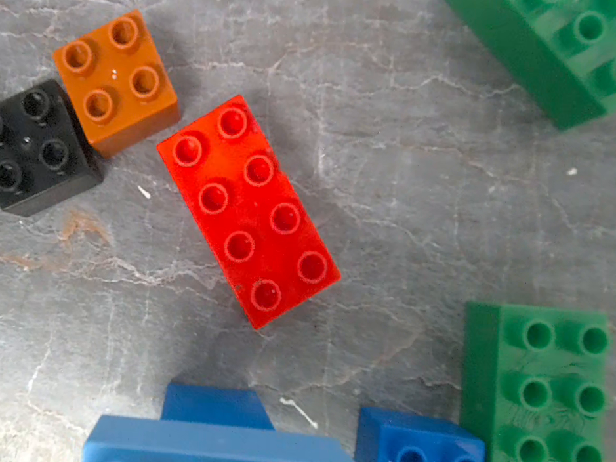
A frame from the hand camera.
How long would a straight line from the black square @ (35, 146) to the light blue oblong brick @ (214, 449) be? Use millimeters.
Answer: Estimated: 102 mm.
Which of the light blue oblong brick @ (214, 449) or pixel (76, 313) is the shorter distance from the camera?
Answer: The light blue oblong brick @ (214, 449) is closer to the camera.
Pixel (76, 313) from pixel (469, 121), distance? Use millimeters.
Answer: The distance is about 154 mm.
At what distance from the camera does the black square @ (35, 146) appear? Use millimeters.
Answer: 126 mm, roughly.
From where this photo was taken, how far away is pixel (580, 241)? Use millimeters.
Answer: Its depth is about 184 mm.
Is the orange square @ (116, 80) or is pixel (469, 121) the farther one from the camera?
Answer: Pixel (469, 121) is further away.
Give me the range from the camera to pixel (288, 289). Use millimeters.
Answer: Depth: 140 mm.
